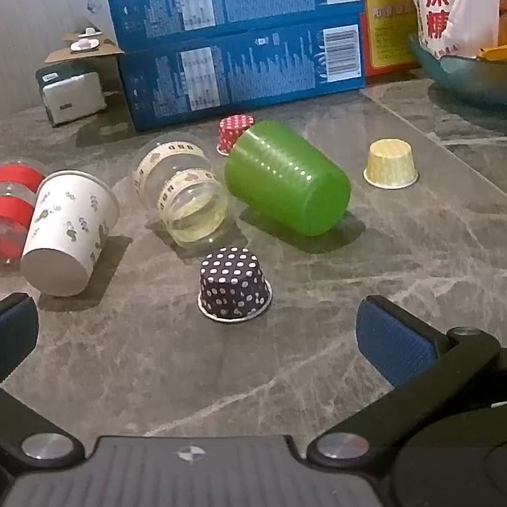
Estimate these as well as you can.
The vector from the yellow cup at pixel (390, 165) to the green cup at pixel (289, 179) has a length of 111 mm.
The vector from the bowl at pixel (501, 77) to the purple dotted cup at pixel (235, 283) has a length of 355 mm.
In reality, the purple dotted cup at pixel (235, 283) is 45 mm wide.
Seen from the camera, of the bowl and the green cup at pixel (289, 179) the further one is the bowl.
